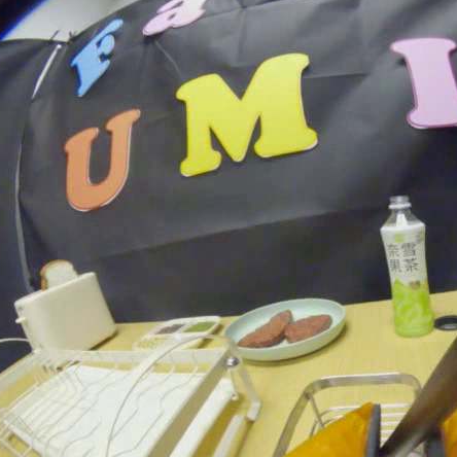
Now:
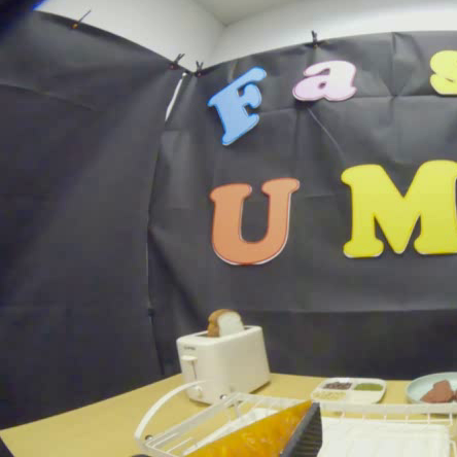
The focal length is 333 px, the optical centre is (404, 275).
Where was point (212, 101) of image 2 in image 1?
[74, 61]
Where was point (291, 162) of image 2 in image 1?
[135, 94]
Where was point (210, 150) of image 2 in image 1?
[67, 106]
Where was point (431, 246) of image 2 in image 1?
[274, 147]
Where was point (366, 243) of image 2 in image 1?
[203, 157]
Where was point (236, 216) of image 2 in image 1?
[85, 161]
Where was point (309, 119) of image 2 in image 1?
[154, 50]
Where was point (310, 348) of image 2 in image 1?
[161, 288]
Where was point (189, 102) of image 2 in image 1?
[57, 69]
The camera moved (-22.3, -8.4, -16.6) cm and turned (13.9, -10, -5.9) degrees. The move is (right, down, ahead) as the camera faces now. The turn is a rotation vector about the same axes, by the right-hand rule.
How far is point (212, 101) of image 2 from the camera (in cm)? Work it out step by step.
Same point in image 1: (74, 61)
Lens distortion: too large to triangulate
Estimated depth ≈ 93.1 cm
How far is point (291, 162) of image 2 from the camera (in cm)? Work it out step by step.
Same point in image 1: (135, 94)
Lens distortion: too large to triangulate
Estimated depth ≈ 93.2 cm
